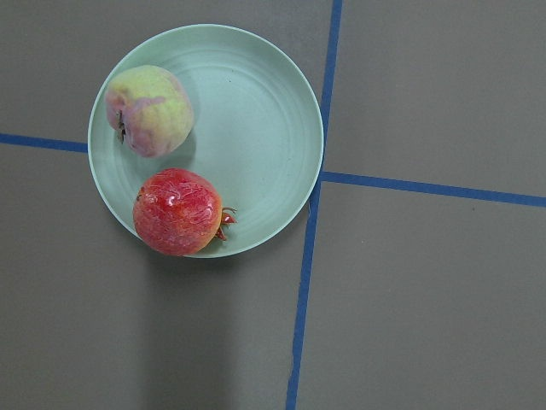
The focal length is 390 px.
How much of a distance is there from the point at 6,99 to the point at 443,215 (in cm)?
47.6

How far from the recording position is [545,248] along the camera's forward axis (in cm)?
41.2

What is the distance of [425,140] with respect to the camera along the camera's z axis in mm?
417

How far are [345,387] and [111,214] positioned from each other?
0.299m

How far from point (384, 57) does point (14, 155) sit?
40.4 cm

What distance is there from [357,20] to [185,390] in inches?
16.81

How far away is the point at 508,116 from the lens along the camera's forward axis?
16.52 inches

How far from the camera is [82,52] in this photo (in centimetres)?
41.8

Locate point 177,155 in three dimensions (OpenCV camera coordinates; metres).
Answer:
(-0.099, -0.049, 0.407)

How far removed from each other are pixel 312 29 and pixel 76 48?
0.253m

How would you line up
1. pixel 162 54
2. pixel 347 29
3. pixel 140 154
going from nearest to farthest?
pixel 140 154, pixel 162 54, pixel 347 29

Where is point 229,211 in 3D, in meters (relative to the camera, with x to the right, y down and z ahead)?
(-0.045, 0.008, 0.408)

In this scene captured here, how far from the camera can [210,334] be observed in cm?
40.2

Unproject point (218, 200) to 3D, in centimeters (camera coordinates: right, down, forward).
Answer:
(-5.0, -0.3, 36.3)

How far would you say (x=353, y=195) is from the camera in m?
0.413

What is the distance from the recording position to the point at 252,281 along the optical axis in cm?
40.6

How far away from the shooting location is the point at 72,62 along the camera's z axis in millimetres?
417

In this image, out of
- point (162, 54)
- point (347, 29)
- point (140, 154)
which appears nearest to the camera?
point (140, 154)

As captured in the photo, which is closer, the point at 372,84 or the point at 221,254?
the point at 221,254

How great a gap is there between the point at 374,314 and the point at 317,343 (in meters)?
0.065

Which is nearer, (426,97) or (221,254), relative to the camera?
(221,254)

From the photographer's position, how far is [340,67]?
1.381ft

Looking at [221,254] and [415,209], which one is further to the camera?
[415,209]
